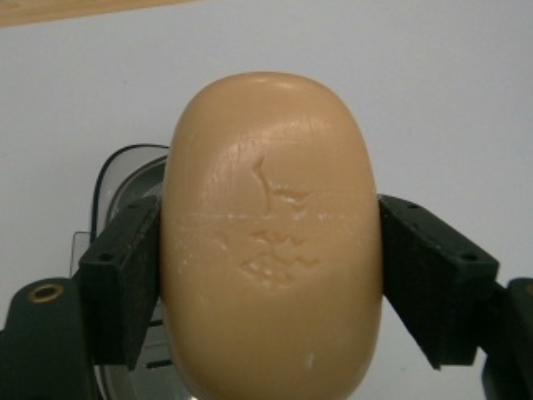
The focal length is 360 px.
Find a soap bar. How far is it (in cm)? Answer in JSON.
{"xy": [272, 239], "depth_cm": 8.0}
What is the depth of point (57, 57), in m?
0.274
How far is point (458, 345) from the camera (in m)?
0.070
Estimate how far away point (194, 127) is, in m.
0.089
